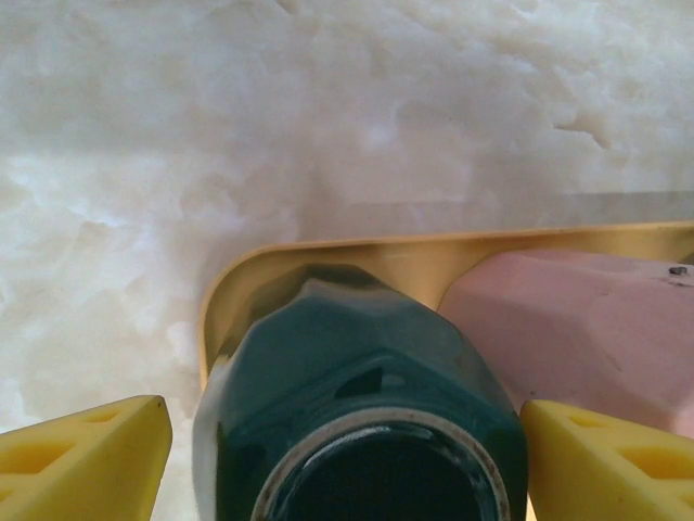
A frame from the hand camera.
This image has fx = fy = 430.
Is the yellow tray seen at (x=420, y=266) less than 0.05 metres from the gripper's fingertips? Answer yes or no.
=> No.
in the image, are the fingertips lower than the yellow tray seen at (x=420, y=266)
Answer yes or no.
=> Yes.
